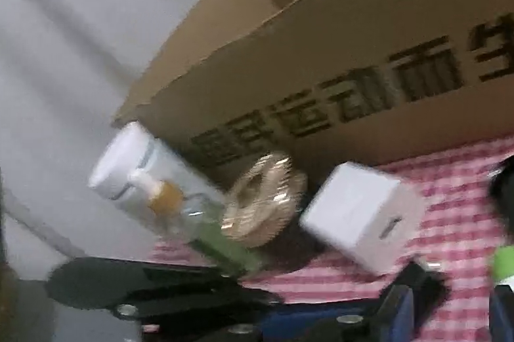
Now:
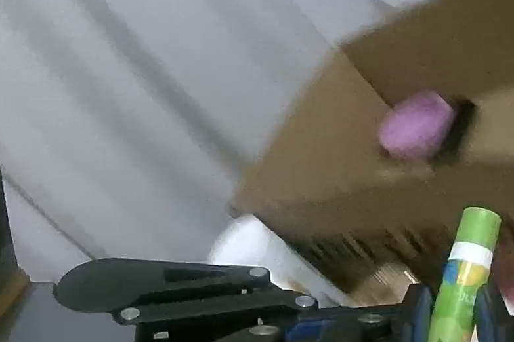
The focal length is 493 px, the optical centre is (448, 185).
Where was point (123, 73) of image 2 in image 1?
[52, 41]
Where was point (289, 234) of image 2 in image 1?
[167, 134]
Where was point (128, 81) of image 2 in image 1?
[57, 49]
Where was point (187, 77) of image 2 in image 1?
[116, 39]
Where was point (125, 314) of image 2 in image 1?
on the gripper
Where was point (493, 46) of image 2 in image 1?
out of view
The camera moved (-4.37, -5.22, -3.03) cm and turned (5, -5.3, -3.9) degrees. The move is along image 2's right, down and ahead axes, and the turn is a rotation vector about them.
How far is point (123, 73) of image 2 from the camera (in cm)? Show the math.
In image 1: (52, 41)
Lens distortion: too large to triangulate
Depth by eye ≈ 104.5 cm
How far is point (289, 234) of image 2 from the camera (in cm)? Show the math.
In image 1: (167, 134)
Lens distortion: too large to triangulate
Depth by eye ≈ 34.0 cm
